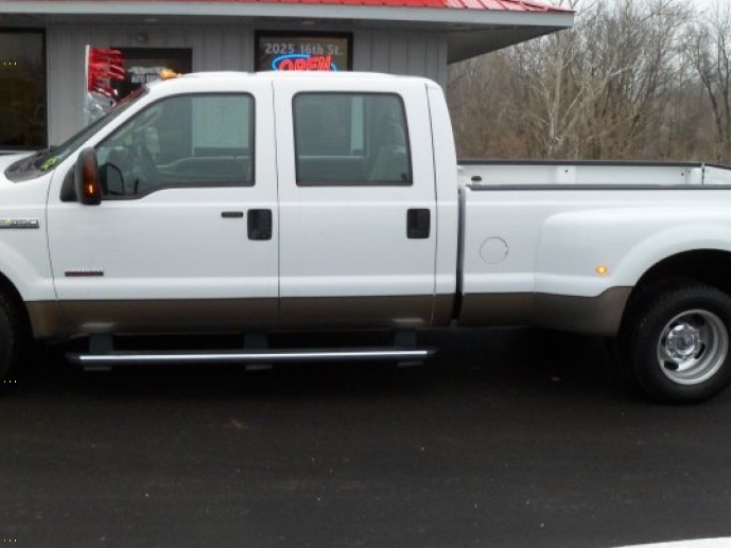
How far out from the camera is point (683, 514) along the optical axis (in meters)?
4.52

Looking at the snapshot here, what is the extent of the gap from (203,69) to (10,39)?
2.61 meters

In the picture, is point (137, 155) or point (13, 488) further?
point (137, 155)

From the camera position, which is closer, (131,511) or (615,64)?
(131,511)

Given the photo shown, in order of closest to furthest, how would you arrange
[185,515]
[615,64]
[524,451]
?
[185,515] < [524,451] < [615,64]

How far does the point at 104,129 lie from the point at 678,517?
3.76 meters

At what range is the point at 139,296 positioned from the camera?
5.68 meters

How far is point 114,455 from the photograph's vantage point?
5.08 metres

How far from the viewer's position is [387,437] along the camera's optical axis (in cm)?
548

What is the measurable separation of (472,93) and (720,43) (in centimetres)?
1451

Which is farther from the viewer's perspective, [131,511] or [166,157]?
[166,157]

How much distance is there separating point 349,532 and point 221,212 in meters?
2.21

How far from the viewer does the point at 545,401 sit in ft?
20.5

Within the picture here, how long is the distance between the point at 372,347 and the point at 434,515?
1.87m

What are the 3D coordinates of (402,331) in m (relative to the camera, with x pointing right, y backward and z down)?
(0.23, -6.09, 0.36)

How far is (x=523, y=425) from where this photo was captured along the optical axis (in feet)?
18.9

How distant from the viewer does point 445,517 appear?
4.43m

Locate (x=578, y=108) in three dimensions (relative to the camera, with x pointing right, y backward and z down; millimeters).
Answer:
(6435, -29074, -5003)

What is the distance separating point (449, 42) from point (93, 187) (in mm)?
9122

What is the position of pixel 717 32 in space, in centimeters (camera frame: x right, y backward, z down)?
(1551, -4255, -1067)

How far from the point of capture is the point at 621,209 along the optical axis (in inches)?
235

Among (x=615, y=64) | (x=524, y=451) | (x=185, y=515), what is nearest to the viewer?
(x=185, y=515)

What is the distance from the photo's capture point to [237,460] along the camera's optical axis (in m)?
5.06
